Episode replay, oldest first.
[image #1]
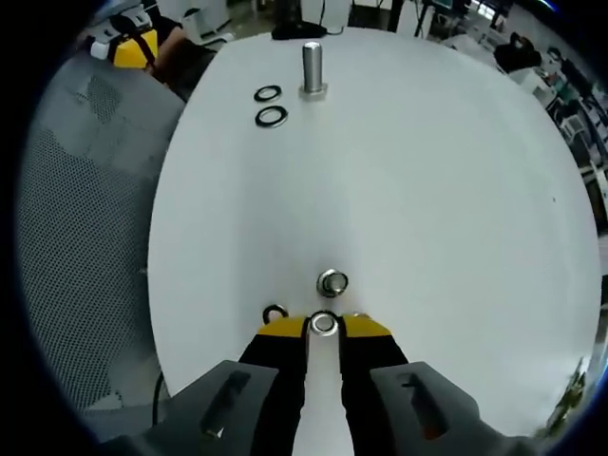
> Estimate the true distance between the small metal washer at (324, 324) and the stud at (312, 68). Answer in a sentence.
As the crow flies, the small metal washer at (324, 324) to the stud at (312, 68) is 23.0 centimetres.
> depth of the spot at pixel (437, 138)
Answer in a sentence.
The spot at pixel (437, 138) sits 18.2 centimetres from the camera.
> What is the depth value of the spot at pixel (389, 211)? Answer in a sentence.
The distance between the lens and the spot at pixel (389, 211) is 15.8 centimetres.
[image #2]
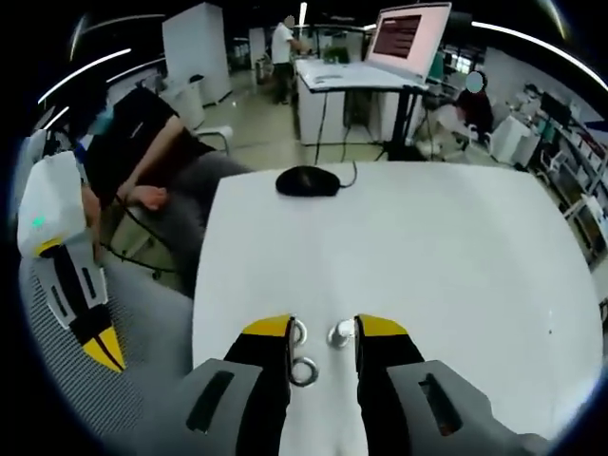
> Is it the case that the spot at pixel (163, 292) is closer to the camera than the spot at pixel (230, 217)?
yes
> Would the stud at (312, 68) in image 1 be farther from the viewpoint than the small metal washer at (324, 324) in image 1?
yes
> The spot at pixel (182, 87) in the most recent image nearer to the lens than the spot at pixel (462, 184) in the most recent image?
no
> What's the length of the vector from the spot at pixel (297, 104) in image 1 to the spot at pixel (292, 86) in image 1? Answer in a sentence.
Measured in 3D, the distance from the spot at pixel (297, 104) in image 1 to the spot at pixel (292, 86) in image 1 is 4.0 centimetres.
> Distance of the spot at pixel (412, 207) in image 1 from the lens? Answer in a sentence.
The distance from the camera to the spot at pixel (412, 207) in image 1 is 15.9 centimetres.
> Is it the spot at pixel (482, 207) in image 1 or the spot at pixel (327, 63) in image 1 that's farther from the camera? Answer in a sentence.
Comparing the spot at pixel (327, 63) in image 1 and the spot at pixel (482, 207) in image 1, the more distant object is the spot at pixel (327, 63) in image 1.
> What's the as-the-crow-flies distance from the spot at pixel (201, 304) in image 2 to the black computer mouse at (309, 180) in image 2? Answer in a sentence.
The straight-line distance between the spot at pixel (201, 304) in image 2 and the black computer mouse at (309, 180) in image 2 is 26.5 centimetres.
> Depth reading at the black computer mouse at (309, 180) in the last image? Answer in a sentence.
The depth of the black computer mouse at (309, 180) in the last image is 34.7 centimetres.
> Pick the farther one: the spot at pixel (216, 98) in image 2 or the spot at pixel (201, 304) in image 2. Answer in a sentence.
Seen from the camera, of the spot at pixel (216, 98) in image 2 and the spot at pixel (201, 304) in image 2 the further one is the spot at pixel (216, 98) in image 2.
